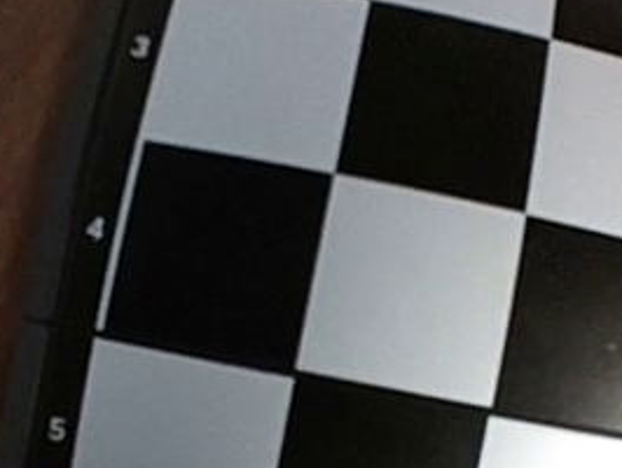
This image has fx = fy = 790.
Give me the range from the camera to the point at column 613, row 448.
119 millimetres
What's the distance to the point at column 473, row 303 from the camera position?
123 millimetres
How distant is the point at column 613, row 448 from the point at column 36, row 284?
99 millimetres
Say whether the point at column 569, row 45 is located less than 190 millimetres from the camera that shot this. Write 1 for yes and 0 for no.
1
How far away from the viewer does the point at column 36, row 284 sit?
125 millimetres
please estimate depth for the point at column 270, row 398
121 millimetres
